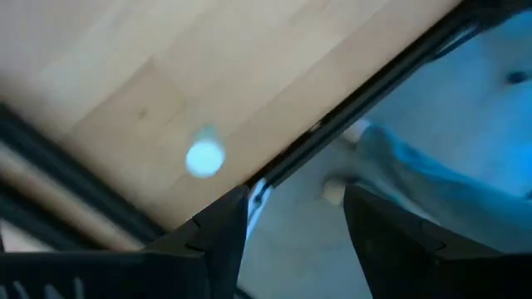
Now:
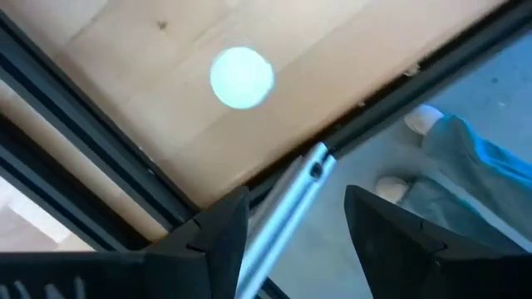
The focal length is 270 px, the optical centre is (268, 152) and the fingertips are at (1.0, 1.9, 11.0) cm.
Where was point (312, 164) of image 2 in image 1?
[254, 196]
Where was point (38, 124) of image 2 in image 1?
[42, 188]
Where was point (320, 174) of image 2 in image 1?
[260, 201]
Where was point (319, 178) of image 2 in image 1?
[261, 203]
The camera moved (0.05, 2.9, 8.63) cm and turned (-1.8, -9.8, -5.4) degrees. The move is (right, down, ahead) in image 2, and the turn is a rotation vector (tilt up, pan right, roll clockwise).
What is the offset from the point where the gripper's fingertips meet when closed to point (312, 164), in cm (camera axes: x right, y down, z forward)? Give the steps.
In image 1: (254, 196)
Lens distortion: small
Without the rotation = (254, 196) rotated by (1.8, 9.8, 5.4) degrees = (297, 188)
Parallax in y = 188 − 164 = 24 px
Pixels from centre = 188 − 152 = 36 px
Depth = (focal length × move down − pixels from centre × move ahead) ÷ parallax = (270 × 2.9 − 36 × 8.63) ÷ 24 = (783 − 310.68) ÷ 24 = 472.32 ÷ 24 = 19.7 cm
Right of the camera = (x − centre x) × depth ÷ focal length = (312 − 268) × 19.7 ÷ 270 = 3.2 cm
Down from the camera = (y − centre y) × depth ÷ focal length = (164 − 152) × 19.7 ÷ 270 = 0.9 cm
From the fingertips = (right, down, depth) − fingertips = (3.2, 0.9, 19.7) − (1.0, 1.9, 11.0) = (2.2, -1.0, 8.7) cm
Between the fingers? no
